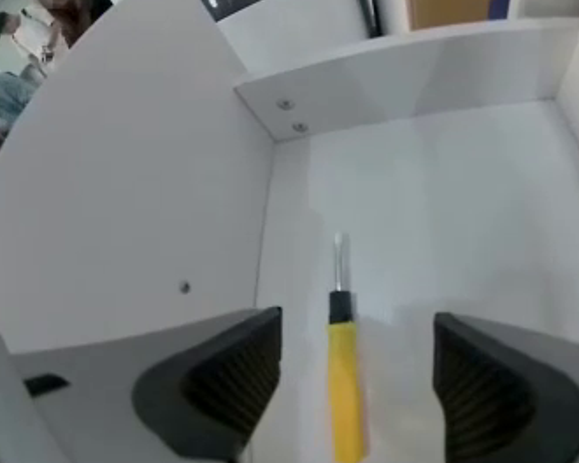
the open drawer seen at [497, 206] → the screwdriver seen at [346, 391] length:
16 centimeters
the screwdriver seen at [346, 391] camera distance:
16 centimeters
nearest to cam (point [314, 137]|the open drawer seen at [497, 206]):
The open drawer seen at [497, 206]
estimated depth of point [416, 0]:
19 centimeters
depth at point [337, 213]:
21 centimeters
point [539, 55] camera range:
11 centimeters
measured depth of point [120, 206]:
13 centimeters
